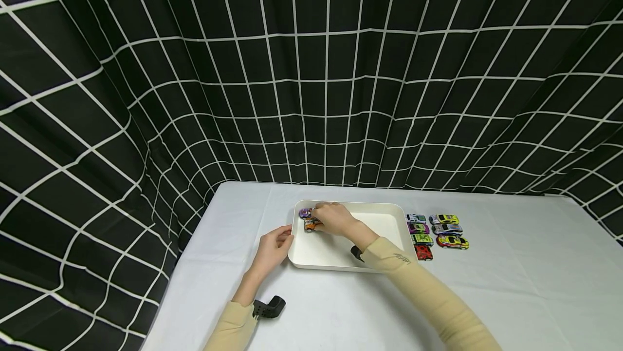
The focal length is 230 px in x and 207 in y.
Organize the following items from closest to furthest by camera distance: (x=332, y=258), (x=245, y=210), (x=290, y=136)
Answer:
(x=332, y=258) < (x=290, y=136) < (x=245, y=210)

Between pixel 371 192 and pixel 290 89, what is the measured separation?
0.383 m

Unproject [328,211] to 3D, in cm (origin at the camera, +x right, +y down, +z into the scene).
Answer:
(4.7, 8.3, 48.3)

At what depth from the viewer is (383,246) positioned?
401 millimetres

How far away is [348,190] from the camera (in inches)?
26.39

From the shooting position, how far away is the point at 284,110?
509mm

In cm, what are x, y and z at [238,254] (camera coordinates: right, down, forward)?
(-15.5, 20.1, 53.1)

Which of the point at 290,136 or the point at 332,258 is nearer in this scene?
the point at 332,258

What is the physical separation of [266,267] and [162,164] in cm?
33.9

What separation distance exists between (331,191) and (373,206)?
0.417ft

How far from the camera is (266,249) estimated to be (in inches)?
17.85

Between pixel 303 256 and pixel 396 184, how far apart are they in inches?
13.53

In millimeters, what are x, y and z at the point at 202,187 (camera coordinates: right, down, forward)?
(-299, 40, 665)

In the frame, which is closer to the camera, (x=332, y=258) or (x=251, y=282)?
(x=251, y=282)

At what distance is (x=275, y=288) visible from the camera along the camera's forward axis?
475 millimetres

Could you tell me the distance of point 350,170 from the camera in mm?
641

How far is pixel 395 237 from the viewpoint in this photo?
55.5 cm

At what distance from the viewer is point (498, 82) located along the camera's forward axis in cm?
43.0

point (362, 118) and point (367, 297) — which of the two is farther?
point (362, 118)

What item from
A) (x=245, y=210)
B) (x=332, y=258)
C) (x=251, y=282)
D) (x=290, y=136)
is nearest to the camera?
(x=251, y=282)

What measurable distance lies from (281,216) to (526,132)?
24.03 inches

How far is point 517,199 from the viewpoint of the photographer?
0.642 meters

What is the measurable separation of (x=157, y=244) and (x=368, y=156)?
1.698 feet
